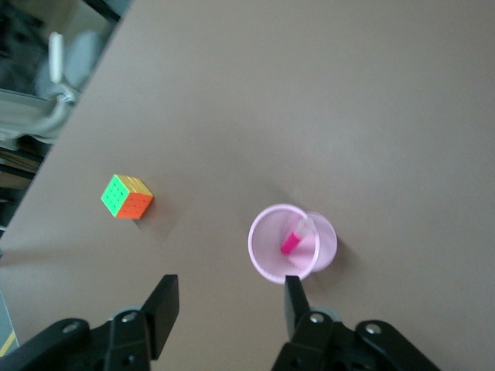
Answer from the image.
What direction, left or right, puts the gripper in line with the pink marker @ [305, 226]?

Right, I think.

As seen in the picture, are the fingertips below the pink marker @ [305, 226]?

Yes.

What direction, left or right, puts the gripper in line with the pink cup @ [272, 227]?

Right, I think.

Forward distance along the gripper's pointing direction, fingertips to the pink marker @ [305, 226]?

About 164 mm, forward only.

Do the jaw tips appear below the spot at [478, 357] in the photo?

No.

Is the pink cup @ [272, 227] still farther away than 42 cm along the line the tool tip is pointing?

no

